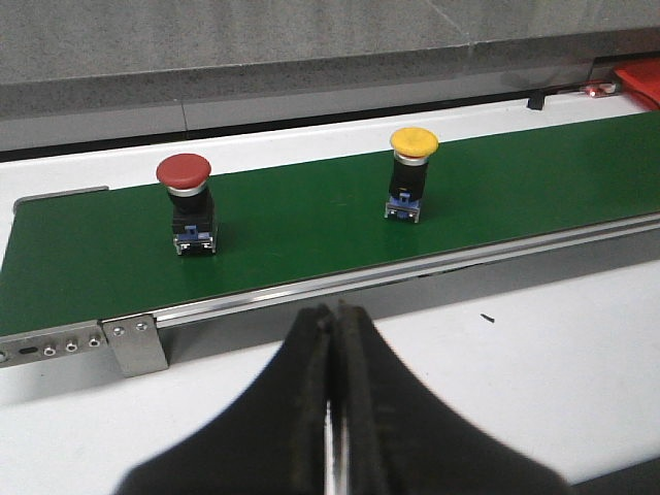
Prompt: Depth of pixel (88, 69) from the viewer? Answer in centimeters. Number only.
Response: 56.2

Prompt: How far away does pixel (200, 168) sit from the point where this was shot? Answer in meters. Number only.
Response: 0.361

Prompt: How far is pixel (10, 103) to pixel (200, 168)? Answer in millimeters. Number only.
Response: 332

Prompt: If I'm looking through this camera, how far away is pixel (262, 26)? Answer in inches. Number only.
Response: 26.3

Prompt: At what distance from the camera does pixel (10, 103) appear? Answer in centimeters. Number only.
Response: 55.3

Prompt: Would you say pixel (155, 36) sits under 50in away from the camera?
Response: yes

